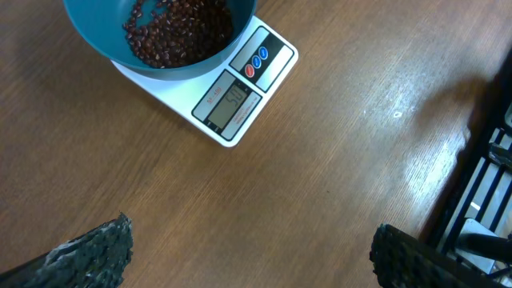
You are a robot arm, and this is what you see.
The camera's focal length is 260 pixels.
> Measure the sideways offset of the scale at 219,99 from the jaws. Give it in centimeters.
4.2 to the left
> How much does the wrist need to advance for the fingertips to be even with the scale at 219,99, in centimeters? Digits only.
22.3
